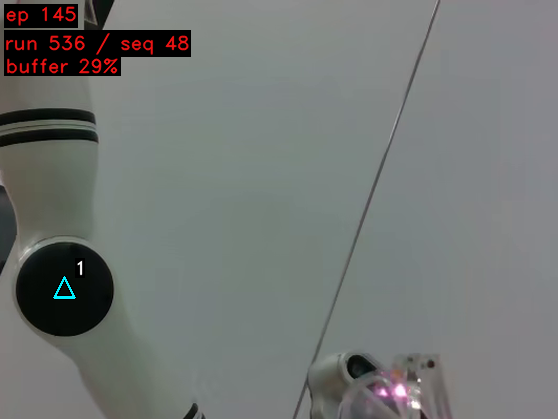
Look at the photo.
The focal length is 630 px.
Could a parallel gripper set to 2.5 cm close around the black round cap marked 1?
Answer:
no
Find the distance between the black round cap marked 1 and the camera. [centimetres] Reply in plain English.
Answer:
The photo places the black round cap marked 1 at a depth of 38.1 cm.
